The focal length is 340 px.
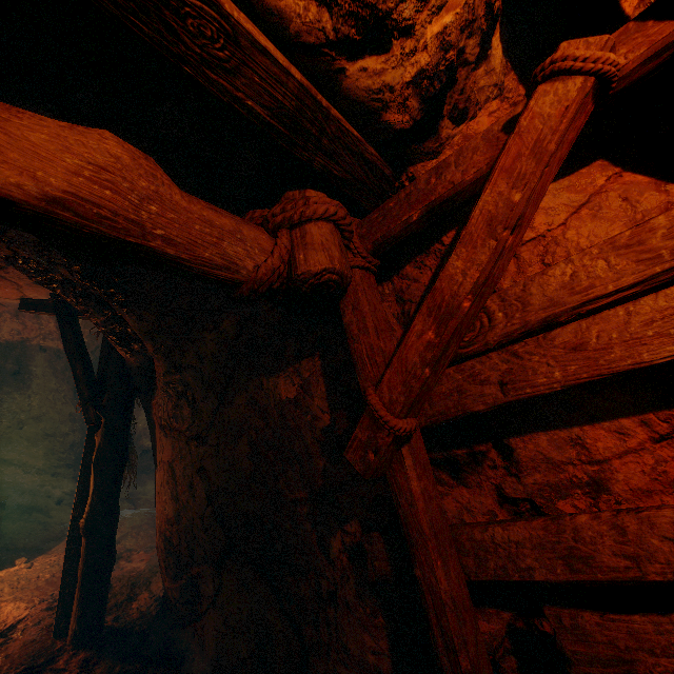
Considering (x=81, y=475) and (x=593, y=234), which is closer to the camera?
(x=593, y=234)

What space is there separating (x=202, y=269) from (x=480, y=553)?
1764 millimetres

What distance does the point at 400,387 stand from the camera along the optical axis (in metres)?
1.48

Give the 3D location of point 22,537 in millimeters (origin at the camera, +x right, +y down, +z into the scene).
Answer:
(-6030, 3849, 6465)

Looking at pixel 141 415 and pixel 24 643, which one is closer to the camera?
pixel 24 643

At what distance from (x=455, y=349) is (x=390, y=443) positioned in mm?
511

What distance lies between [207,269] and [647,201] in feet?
6.75

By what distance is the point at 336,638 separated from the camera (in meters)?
2.08

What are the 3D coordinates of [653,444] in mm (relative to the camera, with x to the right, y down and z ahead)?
(1388, 474, 1479)

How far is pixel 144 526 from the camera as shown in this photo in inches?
287

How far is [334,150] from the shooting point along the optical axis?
1653mm

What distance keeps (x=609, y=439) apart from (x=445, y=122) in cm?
172

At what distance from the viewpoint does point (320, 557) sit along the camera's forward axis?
2.33 metres

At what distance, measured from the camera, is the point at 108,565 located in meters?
4.28

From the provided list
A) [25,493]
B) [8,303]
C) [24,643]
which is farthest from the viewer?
[25,493]

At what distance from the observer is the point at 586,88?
1197mm

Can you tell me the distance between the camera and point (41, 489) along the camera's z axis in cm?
799

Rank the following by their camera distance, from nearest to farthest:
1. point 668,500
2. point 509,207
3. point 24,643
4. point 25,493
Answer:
1. point 509,207
2. point 668,500
3. point 24,643
4. point 25,493

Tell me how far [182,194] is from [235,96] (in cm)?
44

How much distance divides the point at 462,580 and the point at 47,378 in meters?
9.57

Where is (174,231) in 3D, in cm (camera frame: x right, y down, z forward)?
(-65, -43, 136)

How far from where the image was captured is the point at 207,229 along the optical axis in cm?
145
